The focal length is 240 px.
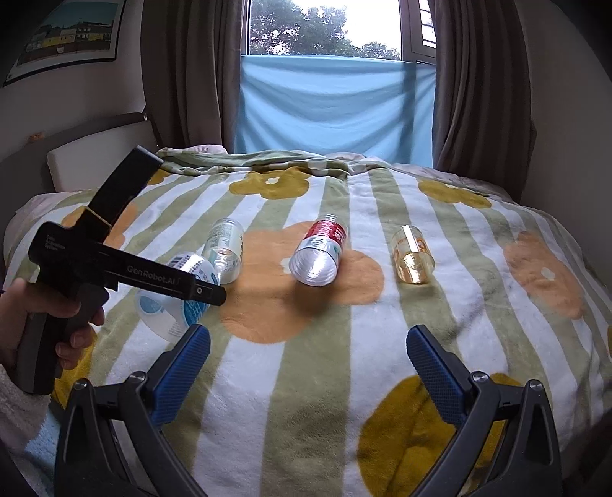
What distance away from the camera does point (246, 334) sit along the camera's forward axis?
10.54 inches

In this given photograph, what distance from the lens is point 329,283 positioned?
33.6 centimetres

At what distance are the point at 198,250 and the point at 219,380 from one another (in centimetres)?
27.1

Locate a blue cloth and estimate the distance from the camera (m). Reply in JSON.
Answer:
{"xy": [336, 103], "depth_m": 1.026}

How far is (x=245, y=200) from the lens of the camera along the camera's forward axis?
0.593 m

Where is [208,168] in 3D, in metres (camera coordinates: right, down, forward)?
(-0.383, -0.356, 0.803)

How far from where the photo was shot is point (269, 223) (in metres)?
0.496

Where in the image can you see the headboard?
[95,149]

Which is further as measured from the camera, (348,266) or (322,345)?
(348,266)

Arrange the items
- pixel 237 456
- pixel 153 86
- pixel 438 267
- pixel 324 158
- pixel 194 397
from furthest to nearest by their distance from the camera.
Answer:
1. pixel 153 86
2. pixel 324 158
3. pixel 438 267
4. pixel 194 397
5. pixel 237 456

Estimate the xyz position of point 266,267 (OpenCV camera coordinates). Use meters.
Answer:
(-0.066, 0.010, 0.374)

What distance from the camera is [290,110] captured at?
107.4cm

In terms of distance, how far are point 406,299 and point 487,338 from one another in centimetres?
13.4

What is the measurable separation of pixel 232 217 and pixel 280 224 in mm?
123

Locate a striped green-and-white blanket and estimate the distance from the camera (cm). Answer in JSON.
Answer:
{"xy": [344, 382], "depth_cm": 20.5}

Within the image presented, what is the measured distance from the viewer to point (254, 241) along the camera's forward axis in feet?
1.438

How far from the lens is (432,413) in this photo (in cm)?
16.9

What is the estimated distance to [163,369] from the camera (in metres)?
0.072

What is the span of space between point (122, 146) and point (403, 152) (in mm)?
1482
